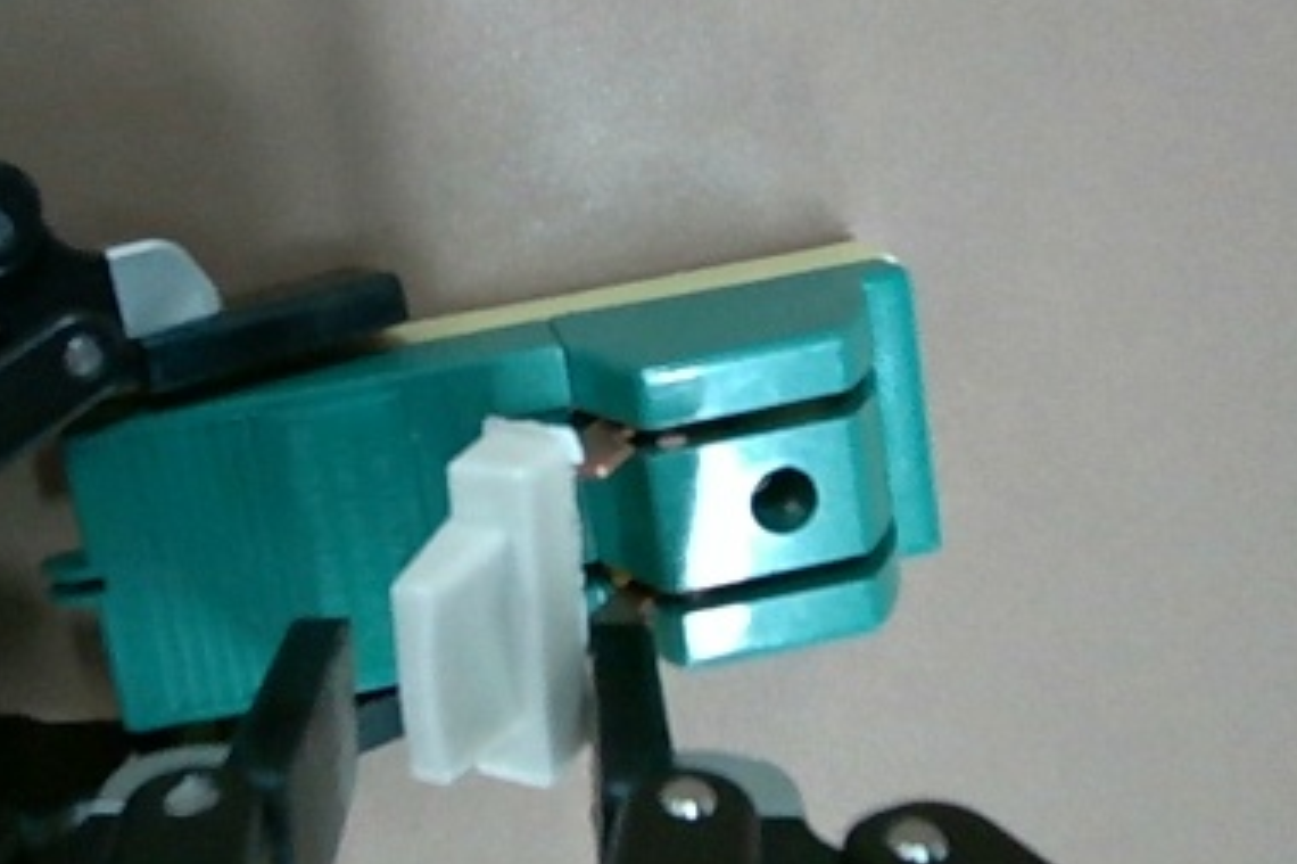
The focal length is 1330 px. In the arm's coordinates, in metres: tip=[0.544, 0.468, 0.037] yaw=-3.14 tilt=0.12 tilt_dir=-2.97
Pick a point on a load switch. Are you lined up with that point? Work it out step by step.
Load switch: at (756, 486)
Going straight down, the gripper lands at: (454, 728)
Error right in the image ≈ 0.039 m
Error up in the image ≈ 0.028 m
Image right, in the arm's axes = (cos(yaw), sin(yaw)) = (cos(-3.14), sin(-3.14)) = (-1.000, -0.002)
Image up, in the arm's axes = (-sin(yaw), cos(yaw)) = (0.002, -1.000)
Move = error right × image right + error up × image up = 0.039 × (-1.000, -0.002) + 0.028 × (0.002, -1.000) = (-0.039, -0.028) m
New position = tip + move = (0.544, 0.468) + (-0.039, -0.028) = (0.505, 0.440) m
Distance to move = √((-0.039)² + (-0.028)²) = 0.048 m
Lined up (within 0.02 m)? 0.048 ≥ 0.02, so no
